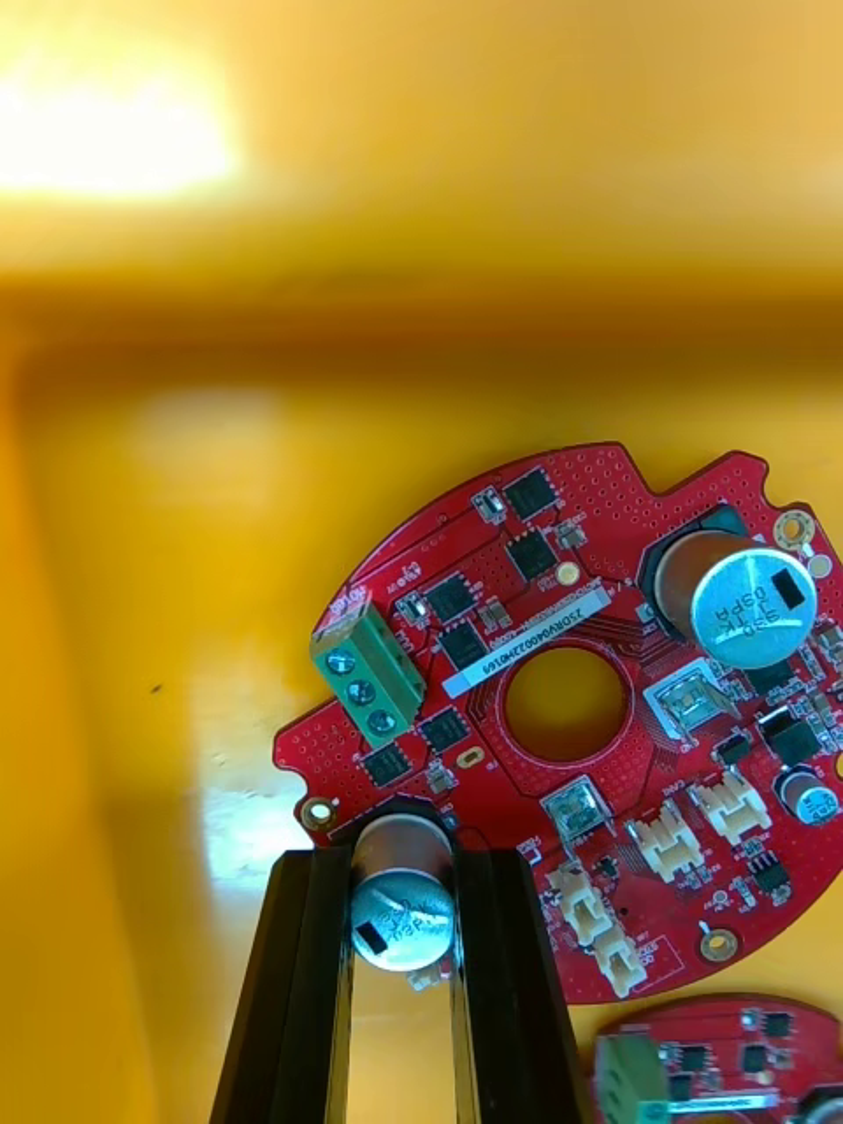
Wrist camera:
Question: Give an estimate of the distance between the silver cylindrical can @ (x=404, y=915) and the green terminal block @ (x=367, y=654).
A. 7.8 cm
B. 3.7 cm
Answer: B

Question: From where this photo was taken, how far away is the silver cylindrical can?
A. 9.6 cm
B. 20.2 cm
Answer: A

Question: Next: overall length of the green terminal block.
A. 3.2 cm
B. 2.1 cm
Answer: B

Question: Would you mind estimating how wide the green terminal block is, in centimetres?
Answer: 1.3 cm.

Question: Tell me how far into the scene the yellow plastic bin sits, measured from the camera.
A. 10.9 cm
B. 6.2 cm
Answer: A

